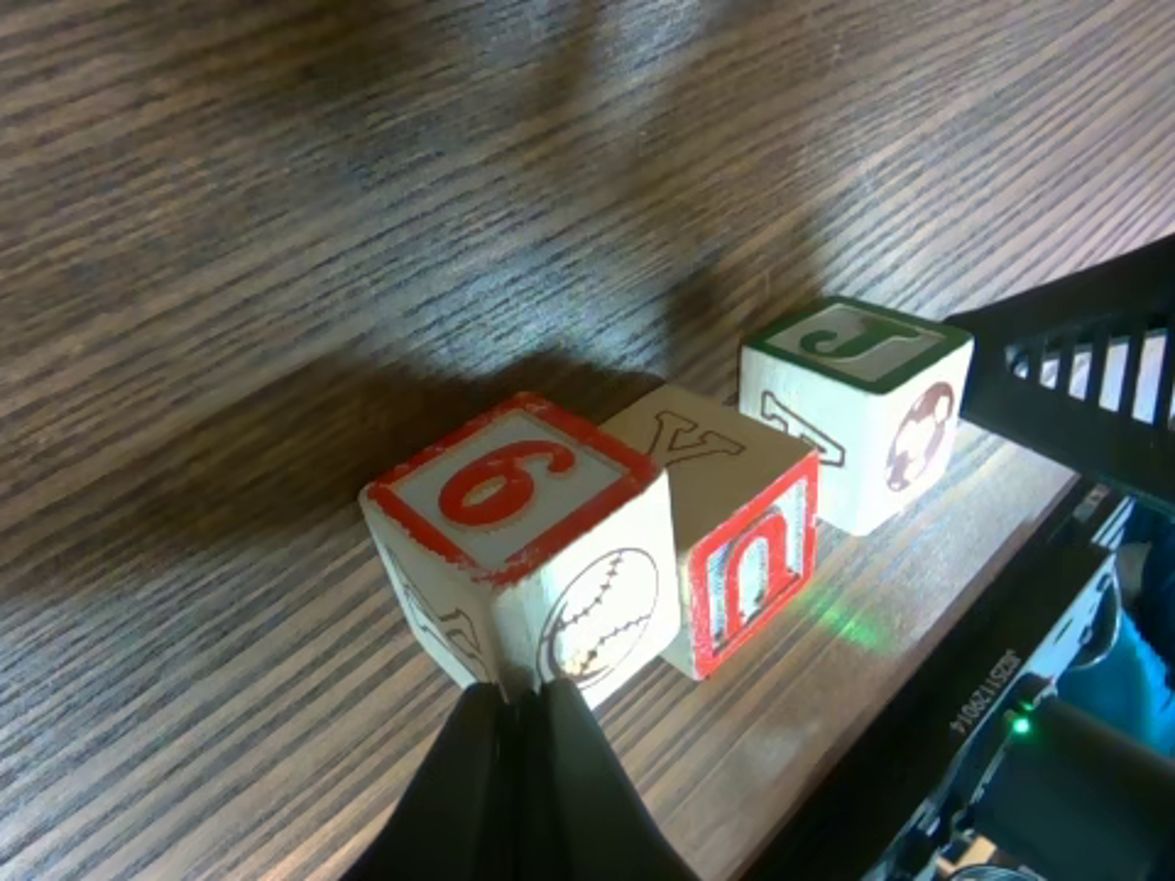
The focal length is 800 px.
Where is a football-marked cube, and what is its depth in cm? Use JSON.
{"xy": [853, 365], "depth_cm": 13.4}
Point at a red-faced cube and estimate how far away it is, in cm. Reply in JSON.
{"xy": [738, 466], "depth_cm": 11.5}
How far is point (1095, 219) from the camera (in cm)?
24.5
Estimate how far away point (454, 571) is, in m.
0.09
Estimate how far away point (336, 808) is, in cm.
12.5
